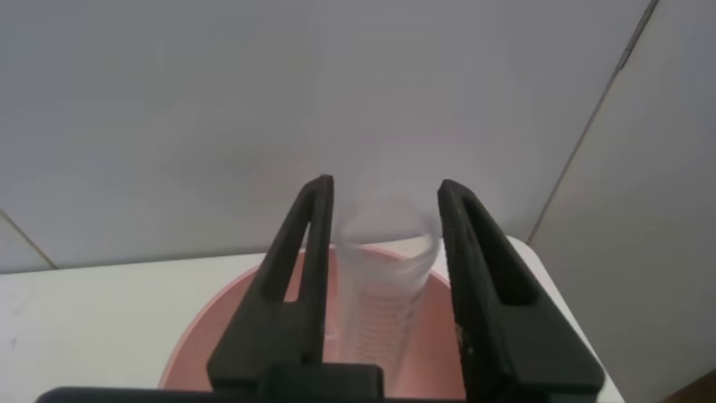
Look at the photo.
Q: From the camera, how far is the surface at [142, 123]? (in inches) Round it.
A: I'd estimate 8in.
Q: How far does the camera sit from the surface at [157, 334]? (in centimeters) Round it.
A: I'd say 24cm.
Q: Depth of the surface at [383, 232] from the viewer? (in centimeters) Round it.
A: The surface at [383, 232] sits about 30cm away.
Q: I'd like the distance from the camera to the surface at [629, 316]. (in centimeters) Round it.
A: 40cm or so.
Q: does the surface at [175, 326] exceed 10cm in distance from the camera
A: Yes
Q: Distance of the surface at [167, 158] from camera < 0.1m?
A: No
